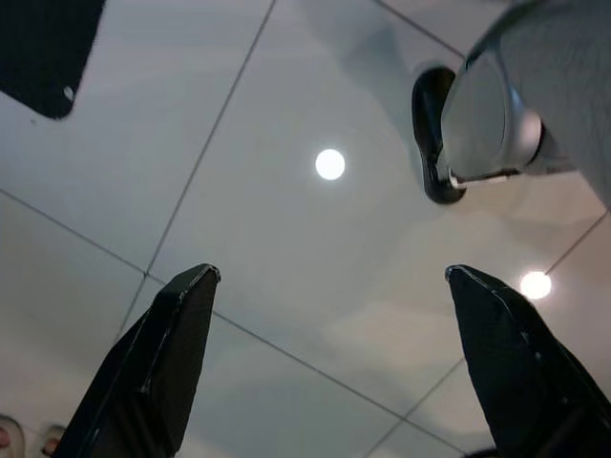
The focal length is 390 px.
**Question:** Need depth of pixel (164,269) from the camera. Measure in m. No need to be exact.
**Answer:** 0.75 m

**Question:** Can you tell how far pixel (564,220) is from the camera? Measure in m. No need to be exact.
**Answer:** 0.61 m

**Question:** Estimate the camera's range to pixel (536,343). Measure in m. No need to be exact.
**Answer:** 0.07 m

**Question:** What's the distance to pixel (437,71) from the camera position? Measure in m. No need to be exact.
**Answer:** 0.56 m

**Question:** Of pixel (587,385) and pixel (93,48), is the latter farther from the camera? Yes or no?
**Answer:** yes

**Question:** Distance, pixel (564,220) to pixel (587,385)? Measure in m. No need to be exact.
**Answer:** 0.65 m

